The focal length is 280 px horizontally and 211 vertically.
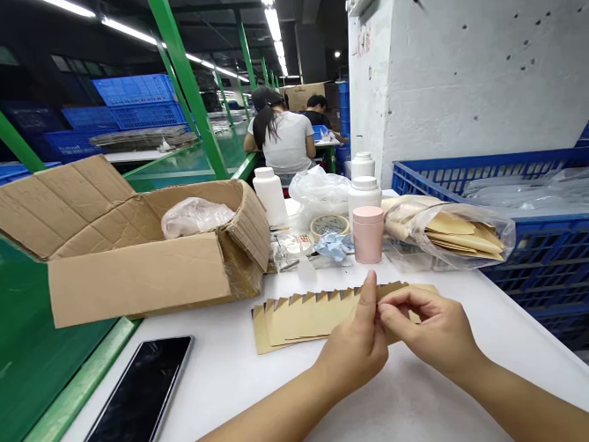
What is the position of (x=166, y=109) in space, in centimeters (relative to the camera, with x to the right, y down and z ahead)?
(-105.8, -120.6, 275.0)

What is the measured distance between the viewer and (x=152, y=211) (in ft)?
2.18

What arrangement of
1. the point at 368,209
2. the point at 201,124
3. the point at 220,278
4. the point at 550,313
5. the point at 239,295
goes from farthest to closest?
the point at 201,124 → the point at 550,313 → the point at 368,209 → the point at 239,295 → the point at 220,278

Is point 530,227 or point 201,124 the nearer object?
point 530,227

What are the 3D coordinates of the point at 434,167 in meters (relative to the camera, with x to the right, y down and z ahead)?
(0.504, -0.251, 1.028)

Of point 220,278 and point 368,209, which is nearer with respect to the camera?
point 220,278

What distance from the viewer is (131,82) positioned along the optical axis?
270.1 centimetres

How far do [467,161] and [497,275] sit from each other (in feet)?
2.20

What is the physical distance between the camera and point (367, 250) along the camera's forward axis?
540 mm

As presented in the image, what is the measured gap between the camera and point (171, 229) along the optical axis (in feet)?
1.99

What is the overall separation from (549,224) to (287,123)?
153.7 centimetres

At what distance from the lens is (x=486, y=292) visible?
418 mm

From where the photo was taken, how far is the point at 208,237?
14.54 inches

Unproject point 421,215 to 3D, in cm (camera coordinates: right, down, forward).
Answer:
(21.6, -1.1, 46.6)

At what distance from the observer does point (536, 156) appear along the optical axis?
106.3 centimetres

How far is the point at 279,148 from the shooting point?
5.880ft

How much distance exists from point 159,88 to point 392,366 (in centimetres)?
306.6

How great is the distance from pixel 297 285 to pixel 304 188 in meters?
0.29

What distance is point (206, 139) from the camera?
110.4cm

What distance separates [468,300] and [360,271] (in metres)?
0.20

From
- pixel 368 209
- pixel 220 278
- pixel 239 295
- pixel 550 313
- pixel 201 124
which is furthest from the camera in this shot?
pixel 201 124

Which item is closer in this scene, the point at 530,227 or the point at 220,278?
the point at 220,278

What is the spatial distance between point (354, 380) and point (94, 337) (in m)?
0.43
